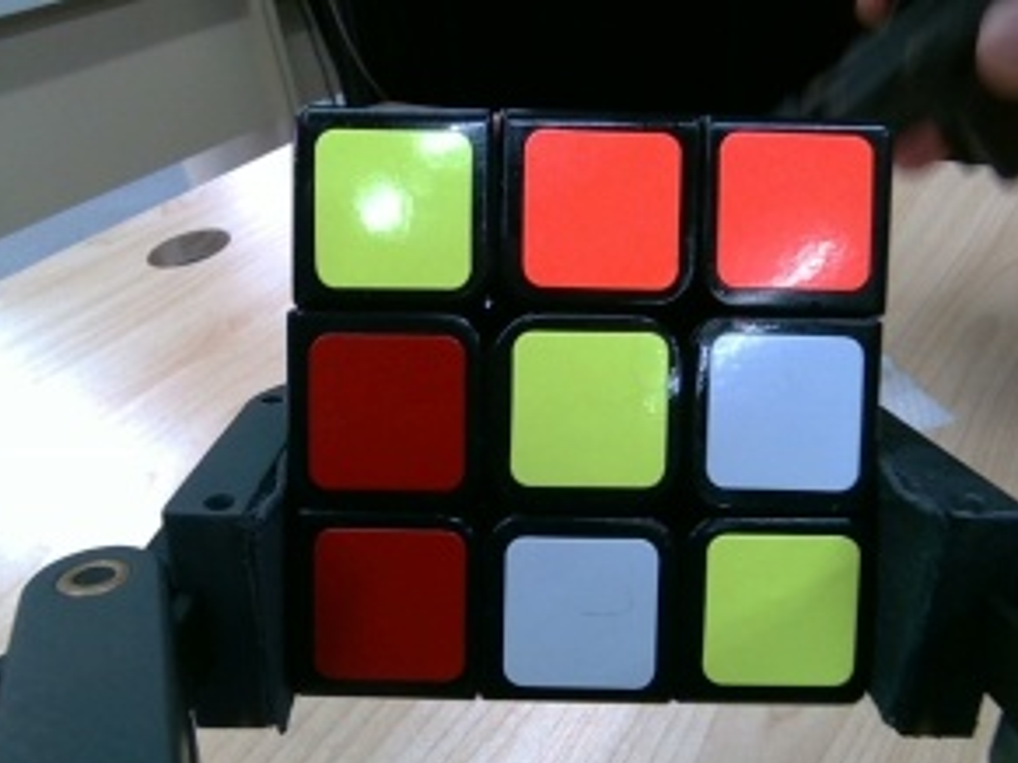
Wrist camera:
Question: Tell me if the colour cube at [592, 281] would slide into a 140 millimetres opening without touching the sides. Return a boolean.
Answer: true

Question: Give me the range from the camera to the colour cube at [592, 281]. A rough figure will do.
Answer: The colour cube at [592, 281] sits 8 centimetres from the camera.

